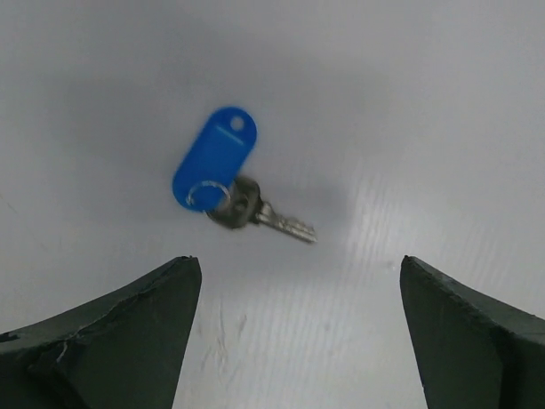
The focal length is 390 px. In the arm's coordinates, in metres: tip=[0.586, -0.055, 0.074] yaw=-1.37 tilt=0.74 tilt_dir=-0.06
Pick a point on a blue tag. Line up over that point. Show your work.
Blue tag: at (206, 173)
Spot straight below the gripper: (275, 236)
Offset right in the image ≈ -0.034 m
Offset up in the image ≈ 0.033 m
Image right, in the arm's axes = (cos(yaw), sin(yaw)) = (cos(-1.37), sin(-1.37)) = (0.199, -0.980)
Image up, in the arm's axes = (-sin(yaw), cos(yaw)) = (0.980, 0.199)
Move = offset right × image right + offset up × image up = -0.034 × (0.199, -0.980) + 0.033 × (0.980, 0.199) = (0.026, 0.040) m
New position = tip + move = (0.586, -0.055) + (0.026, 0.040) = (0.612, -0.015) m
Length of the move = √(0.026² + 0.040²) = 0.048 m
Lined up already (within 0.02 m)? 0.048 ≥ 0.02, so no
